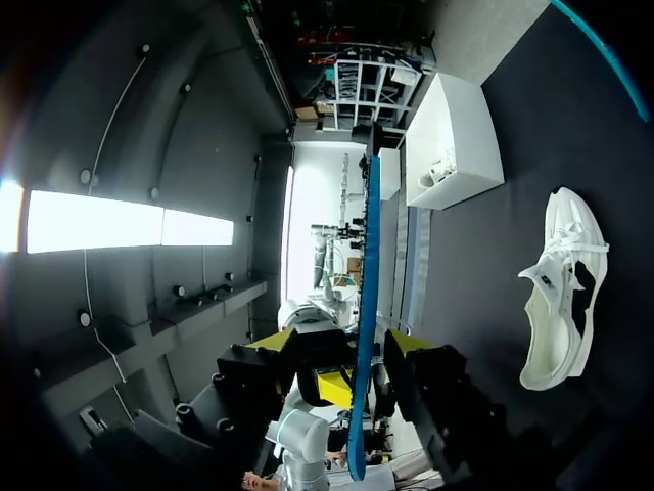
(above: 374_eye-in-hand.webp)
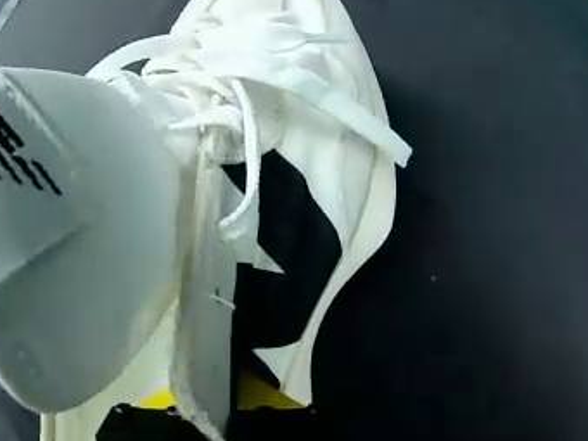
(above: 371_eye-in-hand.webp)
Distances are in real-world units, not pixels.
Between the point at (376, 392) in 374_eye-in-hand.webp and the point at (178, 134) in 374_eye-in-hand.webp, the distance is 3.84 metres.
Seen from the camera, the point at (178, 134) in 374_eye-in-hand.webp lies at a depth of 1.93 metres.
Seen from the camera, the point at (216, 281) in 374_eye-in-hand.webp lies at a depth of 3.37 metres.
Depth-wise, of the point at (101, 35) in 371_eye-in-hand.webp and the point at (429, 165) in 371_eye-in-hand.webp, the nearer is the point at (429, 165) in 371_eye-in-hand.webp.
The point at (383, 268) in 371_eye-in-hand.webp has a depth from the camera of 0.20 metres.
